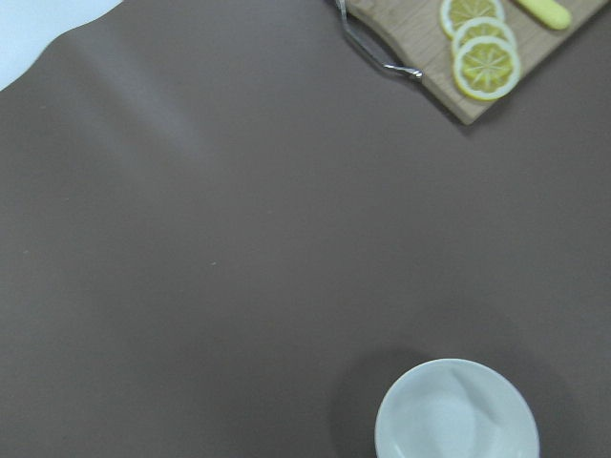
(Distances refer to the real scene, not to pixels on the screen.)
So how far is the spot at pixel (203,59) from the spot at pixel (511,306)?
37 cm
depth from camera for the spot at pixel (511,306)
39 cm
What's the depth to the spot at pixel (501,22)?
40 cm
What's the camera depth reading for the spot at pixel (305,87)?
43 cm
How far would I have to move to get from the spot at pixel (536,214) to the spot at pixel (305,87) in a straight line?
24 cm
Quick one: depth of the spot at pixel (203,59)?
44 cm
